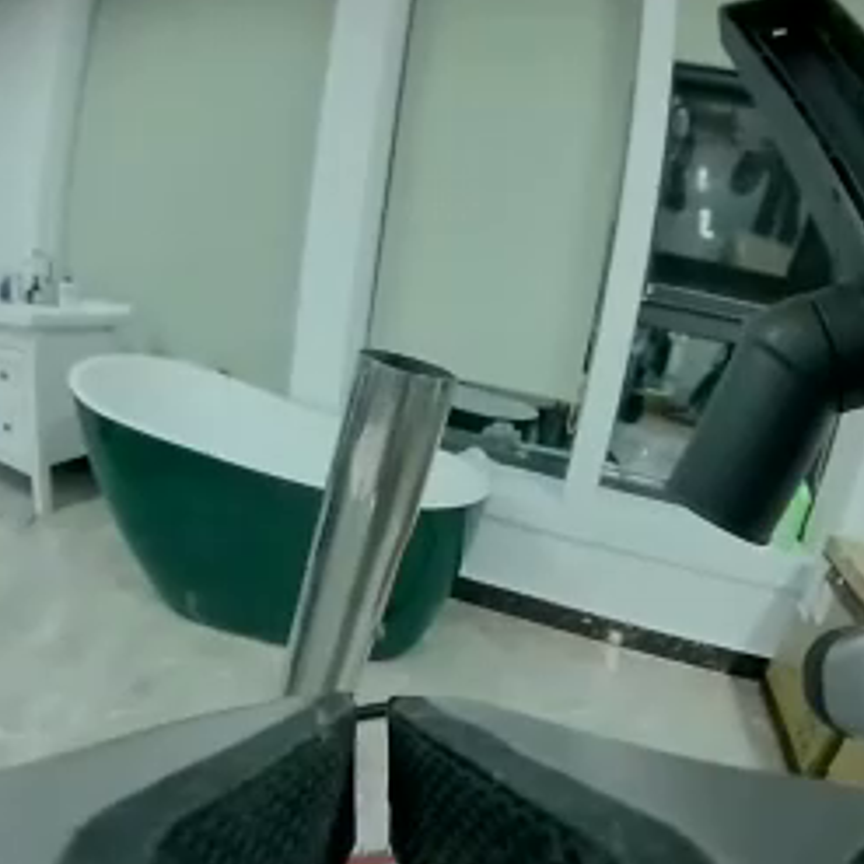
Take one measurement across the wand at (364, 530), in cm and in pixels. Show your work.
True size ≈ 2.8 cm
Opposite edges: (318, 518), (406, 541)
Size in pixels = √((406 − 318)² + (541 − 518)²) = 91 px
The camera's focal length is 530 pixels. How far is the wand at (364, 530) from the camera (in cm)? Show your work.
Distance from the camera = focal length × true size ÷ size in pixels = 530 × 2.8 ÷ 91 = 16.3 cm
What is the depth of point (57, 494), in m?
2.002
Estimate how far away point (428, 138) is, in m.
1.672
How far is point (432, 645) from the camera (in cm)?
148.7
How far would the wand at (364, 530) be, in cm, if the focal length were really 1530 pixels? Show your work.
Distance from the camera = focal length × true size ÷ size in pixels = 1530 × 2.8 ÷ 91 = 47.1 cm
